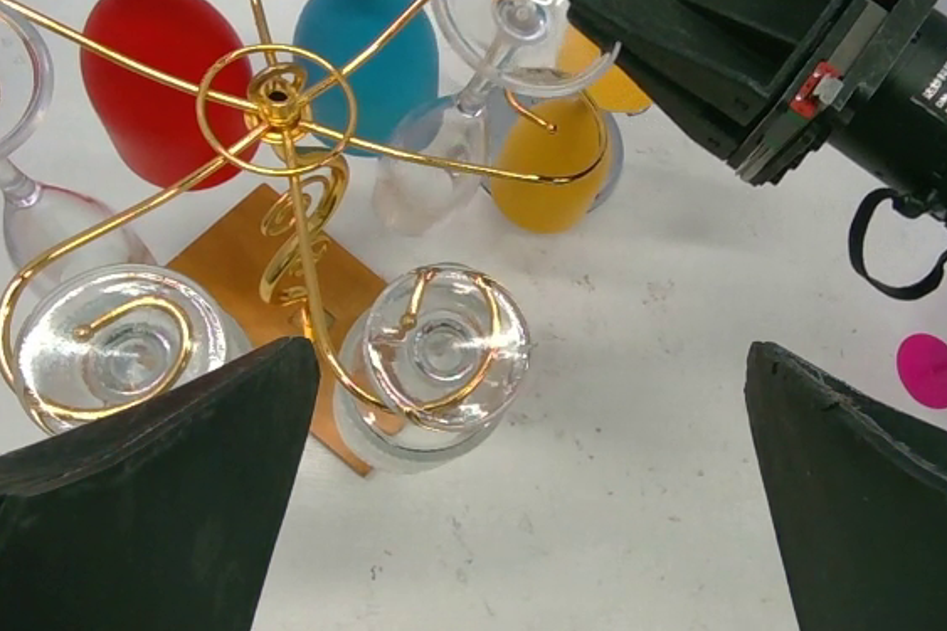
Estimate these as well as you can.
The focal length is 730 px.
(1) If we only count the gripper's forward direction, how far is the gold rack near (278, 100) from the fingertips?
A) 29 centimeters B) 14 centimeters C) 60 centimeters
Solution: B
(2) Based on this wrist cam shot, is the gold rack left of where the TCP is now?
A) No B) Yes
Solution: B
(3) Distance the end effector must still advance to come level with the goblet near (436, 345)?
A) 5 centimeters B) 3 centimeters
Solution: A
(4) I'm aiming for the goblet near (436, 345): left or right from here?
A) left B) right
Solution: A
